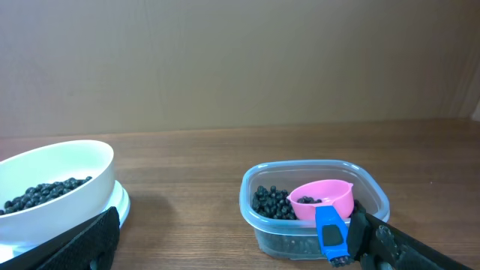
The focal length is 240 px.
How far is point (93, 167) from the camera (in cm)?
38.1
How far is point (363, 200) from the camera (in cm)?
29.9
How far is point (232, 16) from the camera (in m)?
0.523
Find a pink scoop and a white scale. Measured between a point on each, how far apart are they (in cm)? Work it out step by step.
Pink scoop: pixel (331, 190), depth: about 32.0 cm
White scale: pixel (118, 198), depth: about 34.5 cm
Gap across the image: about 29.3 cm
Depth gap = 34.5 - 32.0 = 2.5 cm
Distance = sqrt(gap across the image^2 + depth gap^2) = sqrt(29.3^2 + 2.5^2) = 29.4 cm
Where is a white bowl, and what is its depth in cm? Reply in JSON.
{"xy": [79, 160], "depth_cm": 37.9}
